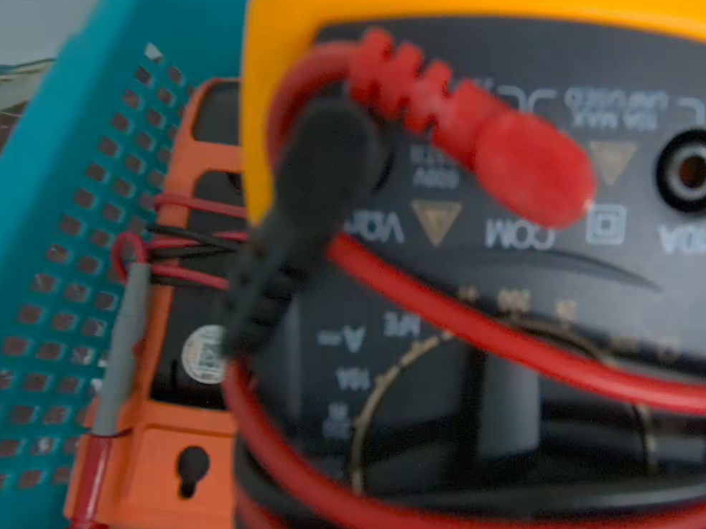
(1) Does the spot at pixel column 80, row 80 lie beyond 10 cm of the camera? Answer yes or no.
Solution: yes
(2) Does the spot at pixel column 193, row 268 lie beyond 50 cm of the camera? Answer yes or no.
Solution: no
(3) Does the spot at pixel column 95, row 176 lie beyond 12 cm of the camera? Answer yes or no.
Solution: yes
(4) Does the spot at pixel column 205, row 430 lie beyond 33 cm of the camera? Answer yes or no.
Solution: no
(5) Does the spot at pixel column 174, row 271 lie beyond 48 cm of the camera? Answer yes or no.
Solution: no
(6) Does the spot at pixel column 208, row 153 lie beyond 40 cm of the camera? Answer yes or no.
Solution: no
(7) how far the spot at pixel column 95, row 176 from the spot at pixel column 193, row 268
(in centimeters) Just the number.
Solution: 5.3
(8) What is the depth value of the spot at pixel column 8, row 509? (in centimeters) Just the number.
Solution: 21.6
